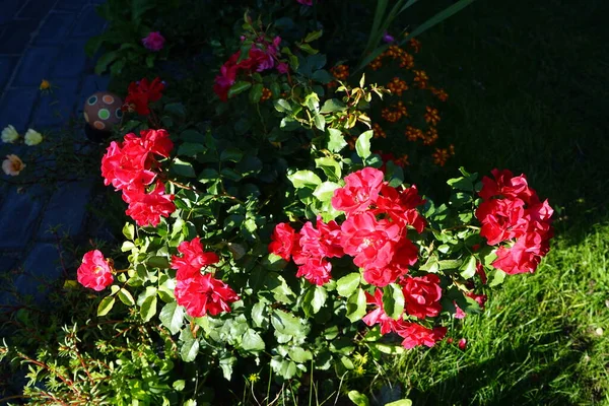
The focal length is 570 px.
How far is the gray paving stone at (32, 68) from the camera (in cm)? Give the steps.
Endpoints: (13, 82), (57, 48)
Real size ≈ 32.1 cm
Apparent size = √((57 − 13)² + (82 − 48)²) = 56 px
Depth = focal length × real size ÷ apparent size = 570 × 32.1 ÷ 56 = 326.7 cm
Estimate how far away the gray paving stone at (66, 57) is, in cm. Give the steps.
Endpoints: (70, 41), (70, 77)
Real size ≈ 21.2 cm
Apparent size = 77 − 41 = 36 px
Depth = focal length × real size ÷ apparent size = 570 × 21.2 ÷ 36 = 335.7 cm
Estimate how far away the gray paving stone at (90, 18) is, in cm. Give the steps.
Endpoints: (75, 23), (105, 23)
Real size ≈ 18.6 cm
Apparent size = 105 − 75 = 30 px
Depth = focal length × real size ÷ apparent size = 570 × 18.6 ÷ 30 = 353.4 cm
